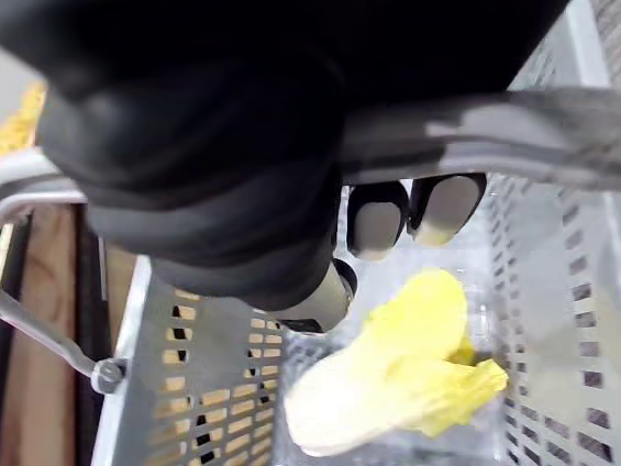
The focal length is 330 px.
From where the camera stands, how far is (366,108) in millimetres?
67

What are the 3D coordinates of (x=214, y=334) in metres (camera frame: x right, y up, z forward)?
(-0.074, -0.079, 0.254)

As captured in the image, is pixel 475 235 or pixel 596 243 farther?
pixel 475 235

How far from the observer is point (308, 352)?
1.142 ft

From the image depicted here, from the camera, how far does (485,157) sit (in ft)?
0.23

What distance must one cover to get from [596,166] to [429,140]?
1.30 inches

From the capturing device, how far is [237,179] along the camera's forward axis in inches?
2.21

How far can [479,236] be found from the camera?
1.086 feet

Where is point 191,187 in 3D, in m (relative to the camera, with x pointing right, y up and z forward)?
(-0.020, 0.007, 0.055)

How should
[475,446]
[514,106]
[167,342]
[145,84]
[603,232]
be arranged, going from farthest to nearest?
[475,446] > [167,342] > [603,232] > [514,106] > [145,84]

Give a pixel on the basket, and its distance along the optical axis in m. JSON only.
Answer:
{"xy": [201, 409], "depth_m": 0.234}

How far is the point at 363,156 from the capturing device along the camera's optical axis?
0.07 m

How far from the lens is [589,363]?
0.15 m

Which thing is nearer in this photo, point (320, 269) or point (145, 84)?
point (145, 84)

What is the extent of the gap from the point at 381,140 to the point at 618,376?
0.14 metres

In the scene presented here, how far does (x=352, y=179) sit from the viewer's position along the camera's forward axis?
74mm

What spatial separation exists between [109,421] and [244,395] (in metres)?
0.13

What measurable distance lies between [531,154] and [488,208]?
0.28 meters
